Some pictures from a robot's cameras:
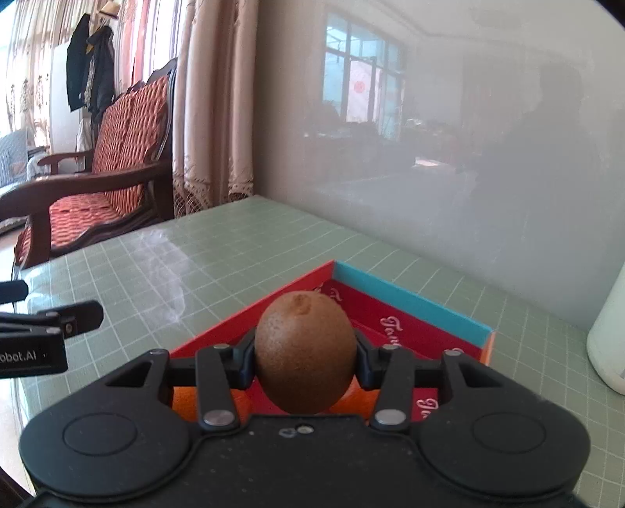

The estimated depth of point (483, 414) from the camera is 5.1 centimeters.
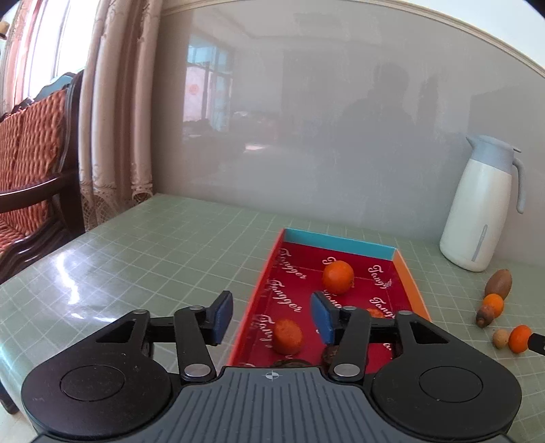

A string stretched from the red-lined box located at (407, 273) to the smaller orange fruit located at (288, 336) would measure 16.6 centimeters.
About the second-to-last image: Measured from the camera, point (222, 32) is 48.4 centimeters away.
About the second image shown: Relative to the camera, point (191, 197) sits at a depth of 63.6 centimeters.
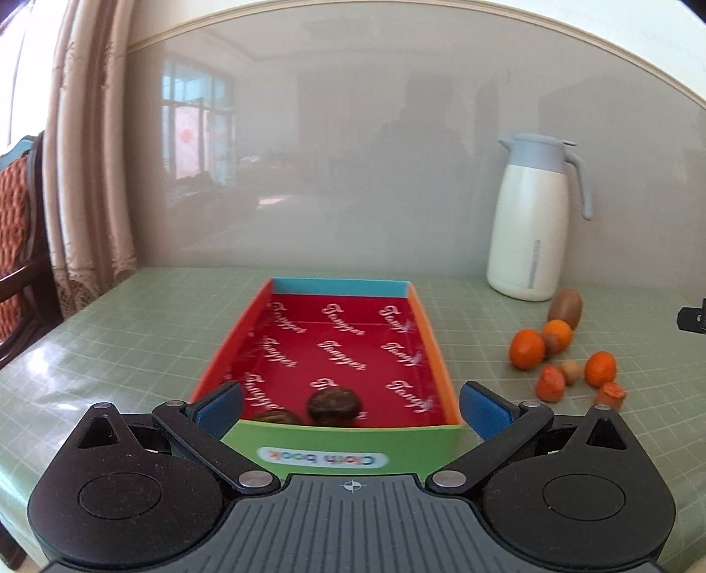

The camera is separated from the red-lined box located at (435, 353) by 24.9 centimeters.
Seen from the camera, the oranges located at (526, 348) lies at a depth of 29.6 centimeters.
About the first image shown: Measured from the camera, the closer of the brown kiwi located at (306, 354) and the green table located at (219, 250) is the brown kiwi.
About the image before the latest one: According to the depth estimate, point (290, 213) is 58.5 centimeters from the camera.
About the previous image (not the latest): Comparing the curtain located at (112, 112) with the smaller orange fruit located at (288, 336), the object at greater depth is the curtain.
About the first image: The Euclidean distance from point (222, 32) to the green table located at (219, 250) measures 52.0 centimeters.
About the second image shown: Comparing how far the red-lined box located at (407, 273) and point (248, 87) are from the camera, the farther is point (248, 87).
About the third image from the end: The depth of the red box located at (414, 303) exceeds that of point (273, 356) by 14.3 centimeters.
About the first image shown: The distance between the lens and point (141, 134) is 77.5 centimeters.
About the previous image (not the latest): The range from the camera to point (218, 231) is 44.2 centimeters.
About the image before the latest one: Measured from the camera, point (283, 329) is 21.8 centimeters away.
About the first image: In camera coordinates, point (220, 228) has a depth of 46.8 centimeters.
